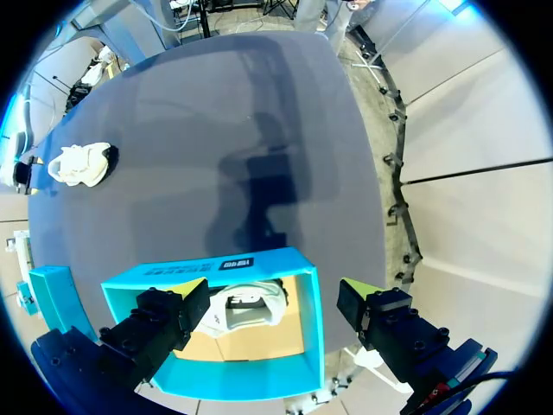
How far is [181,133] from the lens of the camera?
34.5cm

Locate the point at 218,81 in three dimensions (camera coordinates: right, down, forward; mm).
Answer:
(-141, -321, 352)

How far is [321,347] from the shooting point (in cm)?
23.2

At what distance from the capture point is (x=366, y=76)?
1250 millimetres

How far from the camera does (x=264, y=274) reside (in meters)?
0.227

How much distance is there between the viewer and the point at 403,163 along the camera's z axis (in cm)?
113.5

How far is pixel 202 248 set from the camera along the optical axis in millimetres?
350

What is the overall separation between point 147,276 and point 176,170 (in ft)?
0.733

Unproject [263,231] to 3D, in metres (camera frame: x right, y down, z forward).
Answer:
(-0.023, 0.039, 0.364)

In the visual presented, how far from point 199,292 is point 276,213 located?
11.26 inches

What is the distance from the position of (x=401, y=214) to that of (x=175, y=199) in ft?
5.026

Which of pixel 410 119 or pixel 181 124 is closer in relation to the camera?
pixel 181 124

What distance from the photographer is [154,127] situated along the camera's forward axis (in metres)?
0.337

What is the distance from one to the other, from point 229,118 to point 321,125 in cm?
20.9

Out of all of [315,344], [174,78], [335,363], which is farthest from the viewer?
[335,363]

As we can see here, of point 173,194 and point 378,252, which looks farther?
point 378,252

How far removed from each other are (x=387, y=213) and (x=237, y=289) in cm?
134.1

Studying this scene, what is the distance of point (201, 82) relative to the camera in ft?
1.140

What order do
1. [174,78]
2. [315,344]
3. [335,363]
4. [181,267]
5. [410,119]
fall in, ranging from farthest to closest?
[335,363]
[410,119]
[174,78]
[181,267]
[315,344]

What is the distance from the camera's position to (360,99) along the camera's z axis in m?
1.232

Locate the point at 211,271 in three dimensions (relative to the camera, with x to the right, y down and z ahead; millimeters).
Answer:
(-100, 93, 263)

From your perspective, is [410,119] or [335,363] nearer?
[410,119]

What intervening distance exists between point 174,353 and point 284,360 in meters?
0.300
